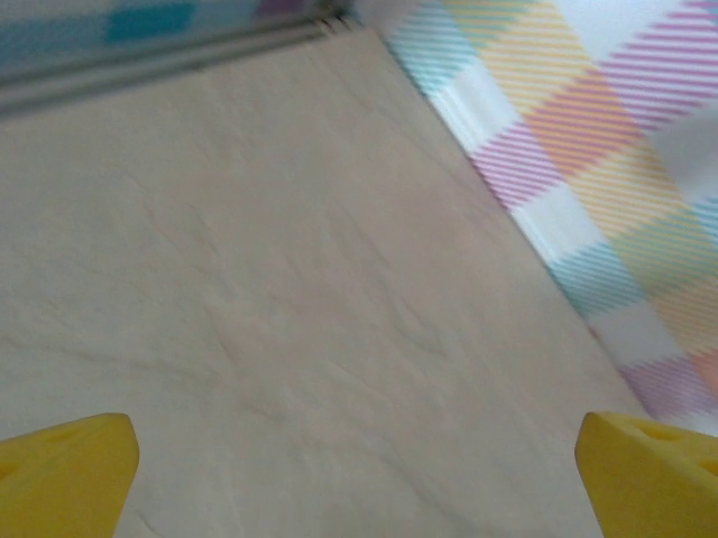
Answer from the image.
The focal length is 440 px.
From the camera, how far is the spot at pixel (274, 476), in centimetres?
27.9 centimetres
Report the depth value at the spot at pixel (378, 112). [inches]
18.8 inches
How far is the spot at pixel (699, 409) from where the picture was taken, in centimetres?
55.2 centimetres
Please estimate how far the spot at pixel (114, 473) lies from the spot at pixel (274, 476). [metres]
0.214 metres
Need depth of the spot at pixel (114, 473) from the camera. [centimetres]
8.6 centimetres
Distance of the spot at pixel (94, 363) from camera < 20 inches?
yes
